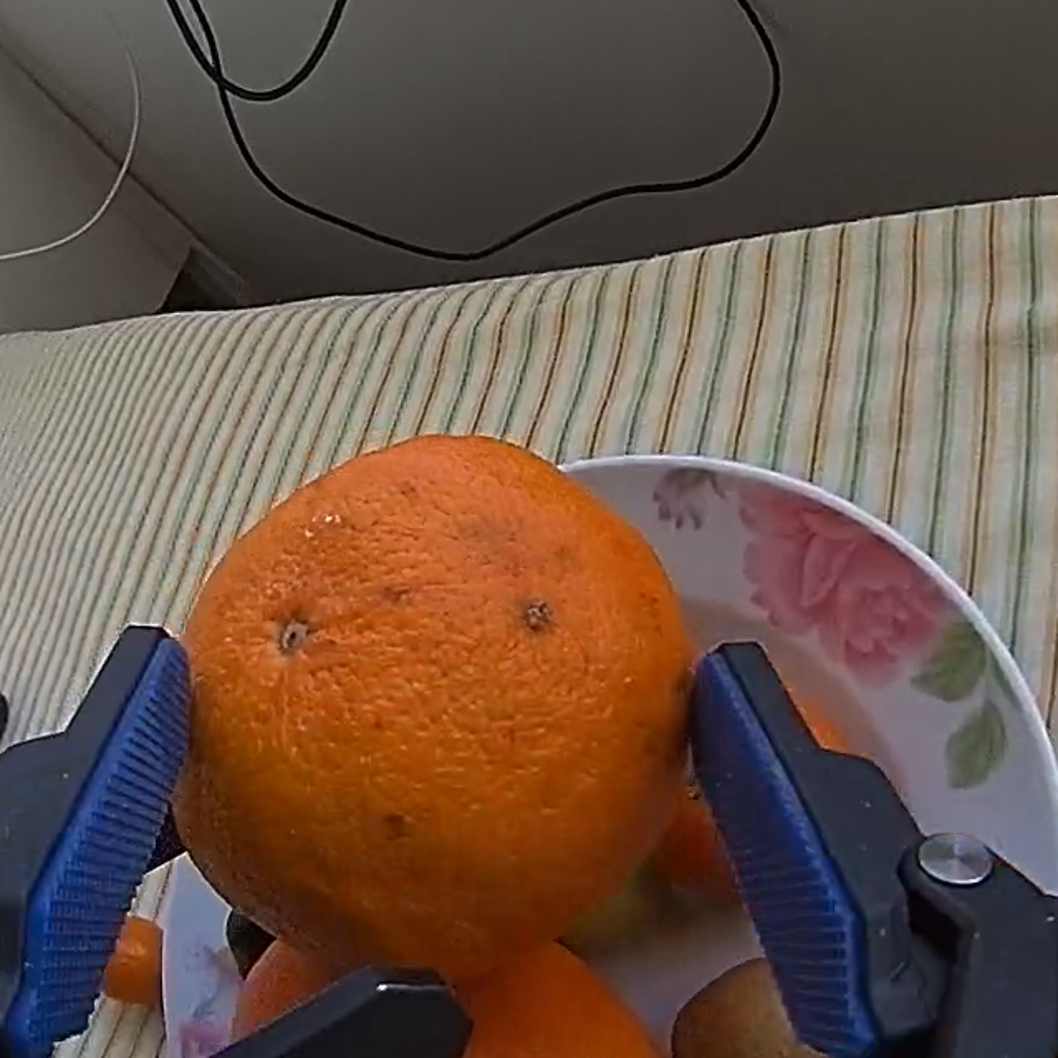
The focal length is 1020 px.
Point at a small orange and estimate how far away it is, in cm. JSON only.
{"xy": [437, 653], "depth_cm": 10.9}
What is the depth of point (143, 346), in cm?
40.1
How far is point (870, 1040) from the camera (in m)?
0.061
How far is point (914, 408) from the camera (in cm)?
20.2
